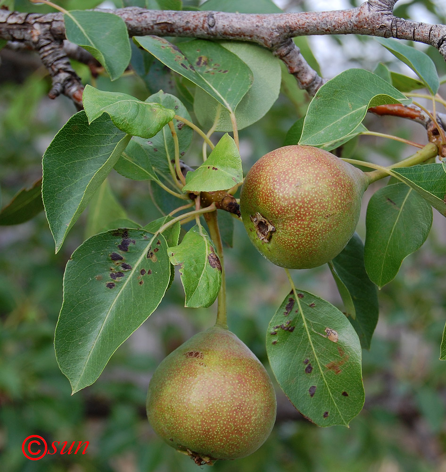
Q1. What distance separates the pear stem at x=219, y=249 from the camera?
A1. The pear stem at x=219, y=249 sits about 318 mm away.

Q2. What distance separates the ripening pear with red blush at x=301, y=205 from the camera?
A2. The ripening pear with red blush at x=301, y=205 sits about 267 mm away.

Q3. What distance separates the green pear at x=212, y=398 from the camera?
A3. The green pear at x=212, y=398 sits about 279 mm away.

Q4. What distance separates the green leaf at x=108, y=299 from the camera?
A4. The green leaf at x=108, y=299 sits about 284 mm away.

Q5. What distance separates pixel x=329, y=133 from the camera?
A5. Pixel x=329, y=133 sits about 274 mm away.

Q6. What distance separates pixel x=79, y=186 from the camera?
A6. Pixel x=79, y=186 sits about 271 mm away.

